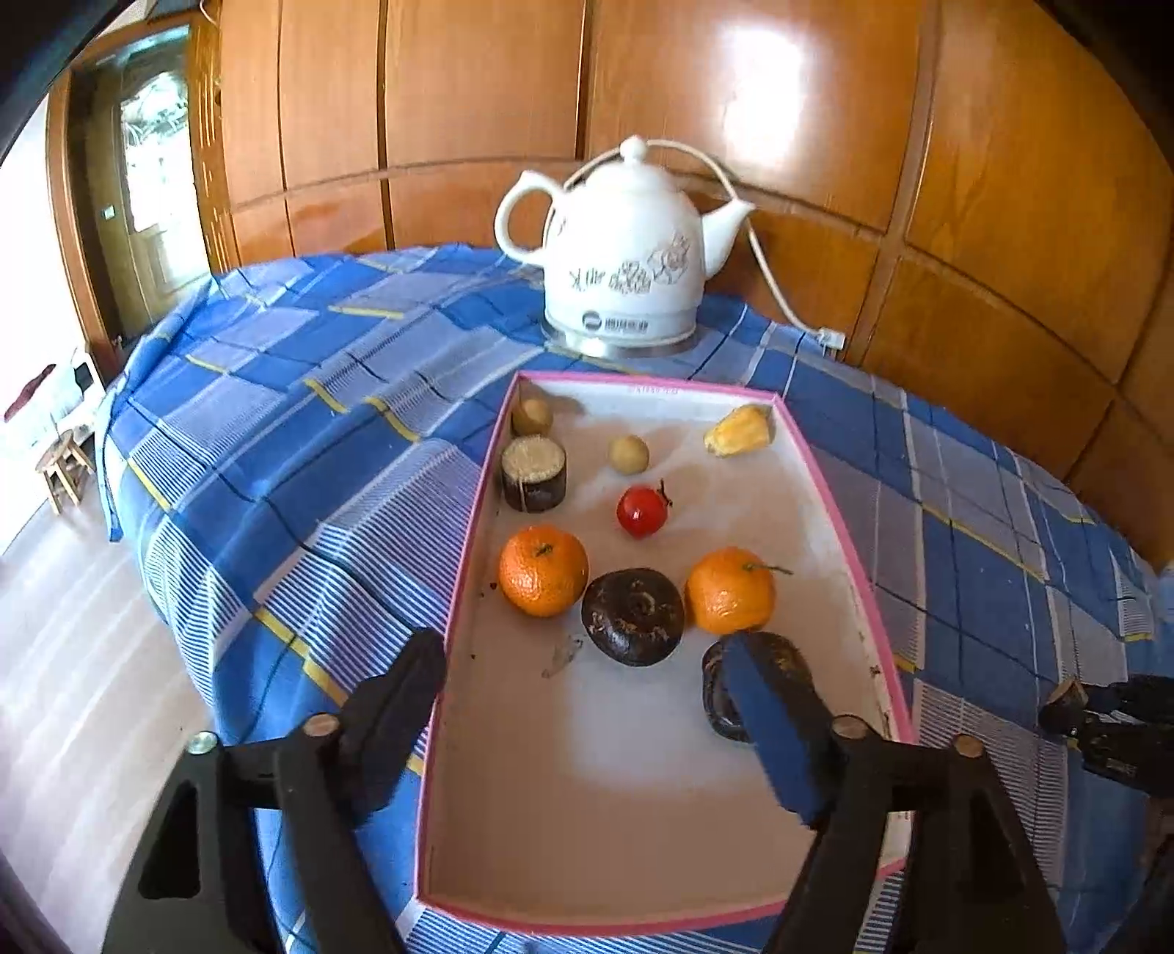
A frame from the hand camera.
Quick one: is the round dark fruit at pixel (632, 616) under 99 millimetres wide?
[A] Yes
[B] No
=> A
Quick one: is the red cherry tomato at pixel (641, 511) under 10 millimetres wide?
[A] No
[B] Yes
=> A
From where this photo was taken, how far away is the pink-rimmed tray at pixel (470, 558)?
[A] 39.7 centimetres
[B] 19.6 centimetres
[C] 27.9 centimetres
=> B
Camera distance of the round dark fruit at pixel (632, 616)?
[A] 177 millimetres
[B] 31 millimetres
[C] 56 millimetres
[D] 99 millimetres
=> A
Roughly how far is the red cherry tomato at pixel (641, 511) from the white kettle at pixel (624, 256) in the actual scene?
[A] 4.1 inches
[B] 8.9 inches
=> B
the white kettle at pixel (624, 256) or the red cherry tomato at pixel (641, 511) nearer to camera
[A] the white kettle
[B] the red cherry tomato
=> B
